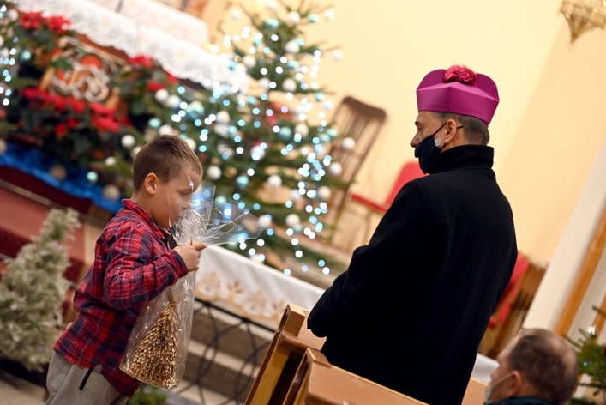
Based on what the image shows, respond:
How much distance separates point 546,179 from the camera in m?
16.6

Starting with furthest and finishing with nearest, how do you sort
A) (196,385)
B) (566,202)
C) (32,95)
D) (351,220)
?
(351,220) → (566,202) → (32,95) → (196,385)

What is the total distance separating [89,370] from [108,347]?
88 millimetres

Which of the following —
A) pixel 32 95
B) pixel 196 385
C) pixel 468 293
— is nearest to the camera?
pixel 468 293

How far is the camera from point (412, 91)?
61.9 ft

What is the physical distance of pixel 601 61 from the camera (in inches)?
622

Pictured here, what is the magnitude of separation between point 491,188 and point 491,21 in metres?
15.2

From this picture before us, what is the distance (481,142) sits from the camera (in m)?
4.33

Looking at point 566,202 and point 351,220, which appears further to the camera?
point 351,220

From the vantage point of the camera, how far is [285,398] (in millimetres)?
4278

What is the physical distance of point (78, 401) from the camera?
165 inches

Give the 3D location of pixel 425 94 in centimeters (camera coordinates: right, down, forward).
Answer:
(36, -32, 446)

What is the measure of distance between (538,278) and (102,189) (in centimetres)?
408

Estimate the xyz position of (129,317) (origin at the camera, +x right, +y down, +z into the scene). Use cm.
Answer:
(-49, 32, 430)

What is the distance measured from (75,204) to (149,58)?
4.69 feet

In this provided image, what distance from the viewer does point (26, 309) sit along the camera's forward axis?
25.6 feet

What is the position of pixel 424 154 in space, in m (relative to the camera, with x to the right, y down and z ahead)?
(0.34, -0.14, 4.30)

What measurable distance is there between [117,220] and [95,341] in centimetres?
34

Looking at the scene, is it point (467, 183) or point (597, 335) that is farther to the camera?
point (597, 335)

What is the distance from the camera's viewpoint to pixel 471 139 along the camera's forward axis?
4.30m

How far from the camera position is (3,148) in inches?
481

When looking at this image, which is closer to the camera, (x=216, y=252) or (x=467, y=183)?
(x=467, y=183)

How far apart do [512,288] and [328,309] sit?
441 inches
